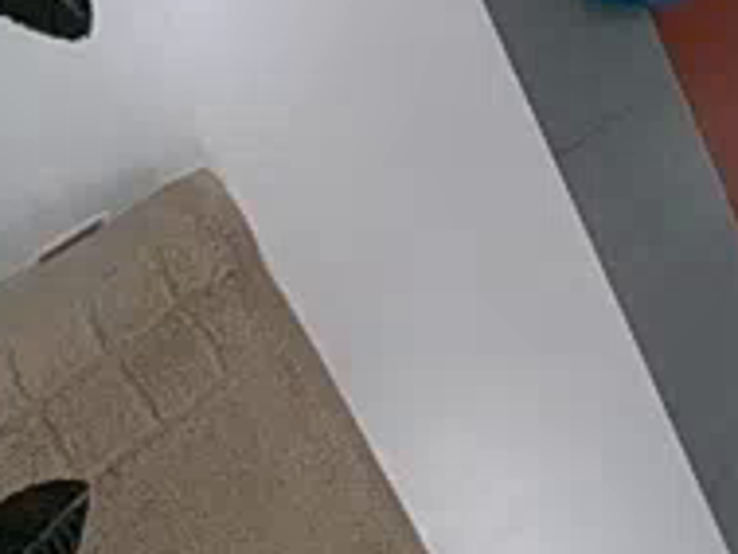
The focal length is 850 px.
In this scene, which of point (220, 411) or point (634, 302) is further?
point (634, 302)

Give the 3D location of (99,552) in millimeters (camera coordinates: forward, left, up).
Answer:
(281, 86, -89)

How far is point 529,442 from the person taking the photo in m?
0.40

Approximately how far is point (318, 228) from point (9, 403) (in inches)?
5.31

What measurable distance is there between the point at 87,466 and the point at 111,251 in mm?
71

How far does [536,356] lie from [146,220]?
0.20 meters

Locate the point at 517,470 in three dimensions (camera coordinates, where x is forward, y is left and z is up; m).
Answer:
(0.397, -0.071, -0.091)

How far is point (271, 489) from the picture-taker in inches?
12.60

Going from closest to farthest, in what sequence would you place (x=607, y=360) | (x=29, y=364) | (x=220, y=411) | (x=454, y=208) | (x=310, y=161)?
(x=29, y=364), (x=220, y=411), (x=310, y=161), (x=454, y=208), (x=607, y=360)

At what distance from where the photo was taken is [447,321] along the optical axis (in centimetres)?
38.5

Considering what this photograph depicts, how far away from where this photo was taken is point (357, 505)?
34.1cm

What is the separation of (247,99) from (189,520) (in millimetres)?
161

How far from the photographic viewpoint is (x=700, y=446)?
1822 mm

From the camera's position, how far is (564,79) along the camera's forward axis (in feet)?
5.75

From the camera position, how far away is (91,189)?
0.978ft

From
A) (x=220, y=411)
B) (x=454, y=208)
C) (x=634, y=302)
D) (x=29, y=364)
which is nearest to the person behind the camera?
(x=29, y=364)

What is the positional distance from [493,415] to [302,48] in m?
0.19

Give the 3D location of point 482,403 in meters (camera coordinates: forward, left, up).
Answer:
(0.390, -0.053, -0.059)

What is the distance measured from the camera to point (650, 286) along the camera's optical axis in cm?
180.4

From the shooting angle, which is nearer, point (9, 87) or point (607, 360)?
point (9, 87)

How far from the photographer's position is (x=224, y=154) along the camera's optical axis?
331 millimetres

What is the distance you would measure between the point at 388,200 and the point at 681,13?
199.1 centimetres
